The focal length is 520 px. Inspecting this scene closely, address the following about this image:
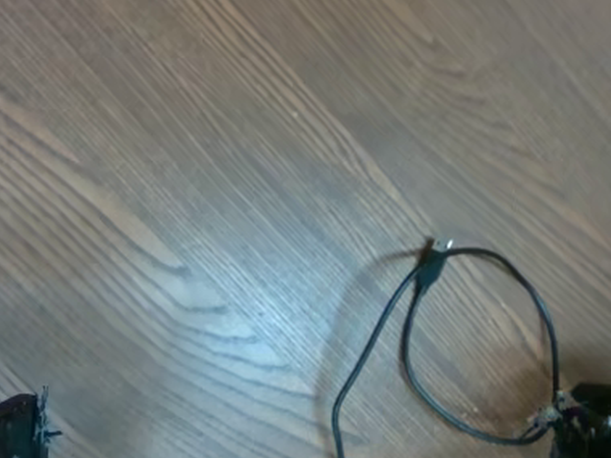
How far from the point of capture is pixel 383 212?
411 mm

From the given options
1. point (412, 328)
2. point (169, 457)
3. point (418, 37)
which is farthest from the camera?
point (418, 37)

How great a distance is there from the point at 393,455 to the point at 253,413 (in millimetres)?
114

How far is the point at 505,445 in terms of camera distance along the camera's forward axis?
1.367 feet

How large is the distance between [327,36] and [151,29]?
134 mm

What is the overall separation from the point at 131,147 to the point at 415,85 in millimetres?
234

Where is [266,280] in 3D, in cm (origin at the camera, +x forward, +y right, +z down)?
(37.4, -2.8, 3.7)

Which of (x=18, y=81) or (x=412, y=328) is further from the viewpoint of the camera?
(x=412, y=328)

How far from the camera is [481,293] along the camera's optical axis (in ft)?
1.409

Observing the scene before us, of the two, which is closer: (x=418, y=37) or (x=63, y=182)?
(x=63, y=182)

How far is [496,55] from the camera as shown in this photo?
0.469 m

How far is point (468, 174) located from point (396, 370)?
0.573 ft

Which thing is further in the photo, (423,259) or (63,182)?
(423,259)

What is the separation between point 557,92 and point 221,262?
0.350 m

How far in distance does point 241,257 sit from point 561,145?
0.316 metres

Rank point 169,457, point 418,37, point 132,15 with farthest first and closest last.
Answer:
1. point 418,37
2. point 132,15
3. point 169,457

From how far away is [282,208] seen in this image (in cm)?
38.6

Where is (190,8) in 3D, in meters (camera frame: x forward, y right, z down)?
(0.386, -0.084, -0.161)

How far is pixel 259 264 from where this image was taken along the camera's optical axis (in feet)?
1.229

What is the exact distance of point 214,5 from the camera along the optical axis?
1.287 feet

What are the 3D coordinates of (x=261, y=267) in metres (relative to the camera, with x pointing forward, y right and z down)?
(0.375, -0.032, 0.028)

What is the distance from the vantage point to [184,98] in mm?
375

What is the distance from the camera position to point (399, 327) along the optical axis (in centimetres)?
40.2
